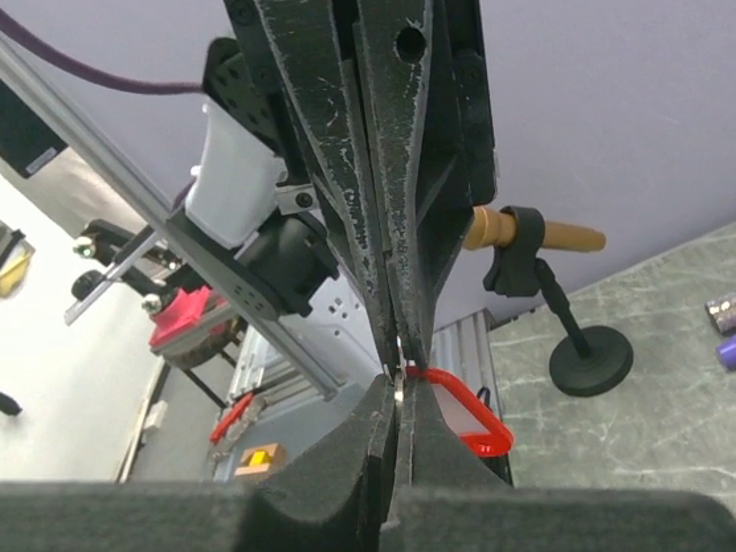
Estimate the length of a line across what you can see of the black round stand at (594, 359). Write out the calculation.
Physical size: about 10.7 cm
Edge pixels: (554, 380), (630, 342)
Size in the image = sqrt((630 - 554)^2 + (380 - 342)^2) = 85 px
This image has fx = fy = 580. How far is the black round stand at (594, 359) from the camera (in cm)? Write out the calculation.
Distance = focal length * physical size / size in the image = 580 * 10.7 / 85 = 73.0 cm
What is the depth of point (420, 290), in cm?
14.1
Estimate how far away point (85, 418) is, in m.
2.699
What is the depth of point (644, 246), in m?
0.861
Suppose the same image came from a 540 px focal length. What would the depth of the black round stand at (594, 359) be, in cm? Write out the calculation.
Distance = focal length * physical size / size in the image = 540 * 10.7 / 85 = 68.0 cm
